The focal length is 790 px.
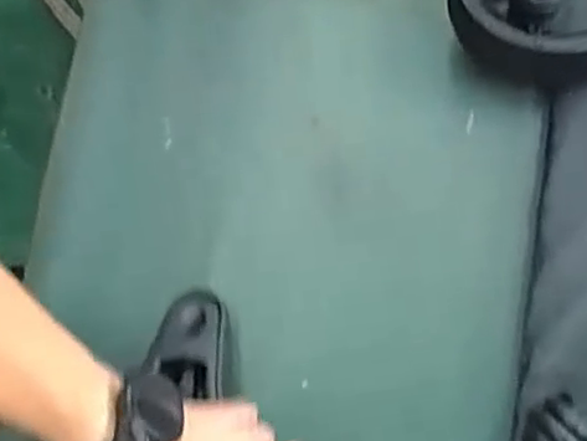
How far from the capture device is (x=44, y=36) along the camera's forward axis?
1.490 metres

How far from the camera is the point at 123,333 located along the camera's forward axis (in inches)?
23.94

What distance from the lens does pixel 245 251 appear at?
0.644 metres

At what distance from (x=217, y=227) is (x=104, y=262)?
0.305 ft

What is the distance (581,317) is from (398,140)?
206 millimetres

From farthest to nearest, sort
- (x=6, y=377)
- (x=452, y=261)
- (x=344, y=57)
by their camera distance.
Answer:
(x=344, y=57), (x=452, y=261), (x=6, y=377)

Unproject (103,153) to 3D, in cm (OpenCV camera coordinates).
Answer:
(-15.6, -5.5, 67.0)

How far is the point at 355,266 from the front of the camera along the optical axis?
2.090 ft

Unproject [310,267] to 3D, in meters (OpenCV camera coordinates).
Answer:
(0.015, 0.039, 0.640)

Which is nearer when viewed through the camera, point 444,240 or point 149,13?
point 444,240

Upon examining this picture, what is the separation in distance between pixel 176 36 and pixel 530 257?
358 millimetres

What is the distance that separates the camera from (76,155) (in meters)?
0.666

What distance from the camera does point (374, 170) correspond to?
657 mm

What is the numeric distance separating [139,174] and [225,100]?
99 mm

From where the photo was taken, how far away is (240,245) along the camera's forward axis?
2.117ft

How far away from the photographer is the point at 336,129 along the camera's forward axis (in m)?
0.676

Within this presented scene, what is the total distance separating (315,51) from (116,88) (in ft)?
0.573

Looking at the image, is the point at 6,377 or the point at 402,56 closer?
the point at 6,377

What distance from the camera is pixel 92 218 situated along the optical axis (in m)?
0.645

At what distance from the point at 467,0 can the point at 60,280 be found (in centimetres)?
37.7

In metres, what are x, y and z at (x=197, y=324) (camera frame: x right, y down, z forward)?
(-0.070, 0.078, 0.586)

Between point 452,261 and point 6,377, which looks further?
point 452,261

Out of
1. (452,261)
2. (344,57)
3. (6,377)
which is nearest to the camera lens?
(6,377)
